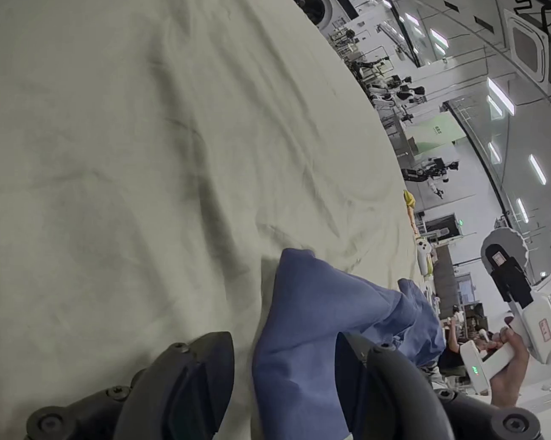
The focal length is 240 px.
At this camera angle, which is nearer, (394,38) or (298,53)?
(298,53)

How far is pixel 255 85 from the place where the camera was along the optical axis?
190 mm

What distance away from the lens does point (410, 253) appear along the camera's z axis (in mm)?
653

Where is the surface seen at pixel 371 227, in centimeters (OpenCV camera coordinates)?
(15.0, 1.1, 35.6)

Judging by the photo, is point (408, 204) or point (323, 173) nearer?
point (323, 173)

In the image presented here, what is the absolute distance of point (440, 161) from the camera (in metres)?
3.854

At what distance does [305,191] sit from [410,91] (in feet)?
18.088

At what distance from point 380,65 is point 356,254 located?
8.993 m

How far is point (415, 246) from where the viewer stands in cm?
77.2

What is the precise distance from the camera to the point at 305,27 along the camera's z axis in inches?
19.81

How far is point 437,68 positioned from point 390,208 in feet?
25.597

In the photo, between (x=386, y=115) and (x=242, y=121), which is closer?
(x=242, y=121)

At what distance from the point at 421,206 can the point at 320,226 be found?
540.5cm

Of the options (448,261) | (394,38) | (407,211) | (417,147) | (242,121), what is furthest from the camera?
(394,38)

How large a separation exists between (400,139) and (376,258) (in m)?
6.567

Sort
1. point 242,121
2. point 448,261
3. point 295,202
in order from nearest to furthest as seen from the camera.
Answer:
1. point 242,121
2. point 295,202
3. point 448,261

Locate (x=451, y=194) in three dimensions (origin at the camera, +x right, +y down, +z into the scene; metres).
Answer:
(4.025, -0.634, 4.555)

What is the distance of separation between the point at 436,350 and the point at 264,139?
0.460 metres

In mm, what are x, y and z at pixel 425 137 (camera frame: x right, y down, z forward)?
(3552, -2026, 4806)

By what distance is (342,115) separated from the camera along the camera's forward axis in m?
0.418

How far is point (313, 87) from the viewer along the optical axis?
12.76 inches

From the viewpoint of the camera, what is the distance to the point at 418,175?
4.100 m

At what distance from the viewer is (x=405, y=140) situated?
4.706 m
